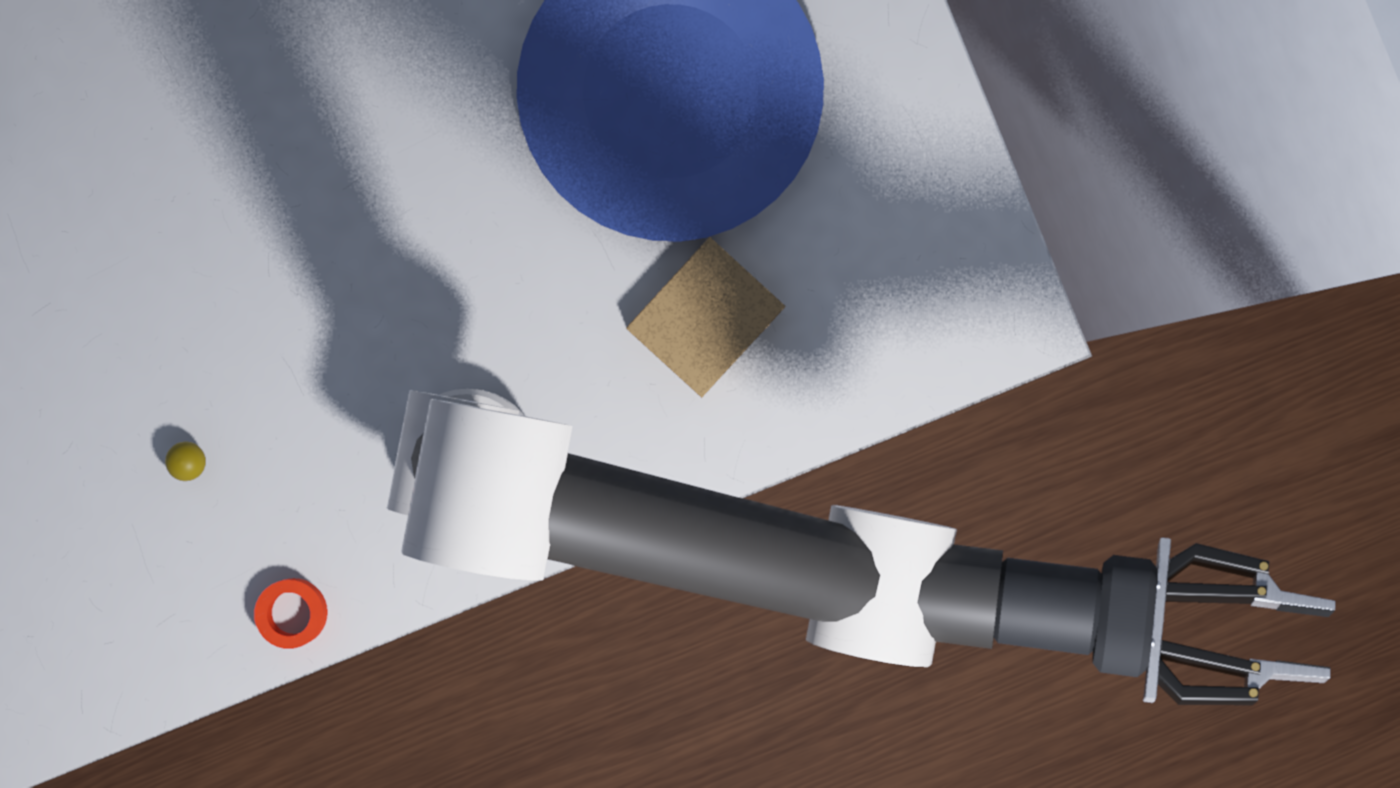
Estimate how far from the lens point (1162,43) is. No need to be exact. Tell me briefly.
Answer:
Approximately 5 ft.
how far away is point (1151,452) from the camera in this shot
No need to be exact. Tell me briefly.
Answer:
Estimated at 8 ft.
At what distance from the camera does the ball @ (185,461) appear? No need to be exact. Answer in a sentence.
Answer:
Its depth is about 5 ft.
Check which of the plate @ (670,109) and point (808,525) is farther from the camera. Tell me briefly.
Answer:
The plate @ (670,109), I'd say.
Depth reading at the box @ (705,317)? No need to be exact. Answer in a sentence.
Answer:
That's 5 ft.
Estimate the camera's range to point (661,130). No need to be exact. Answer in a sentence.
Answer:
I'd estimate 5 ft.
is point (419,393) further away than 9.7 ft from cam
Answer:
no
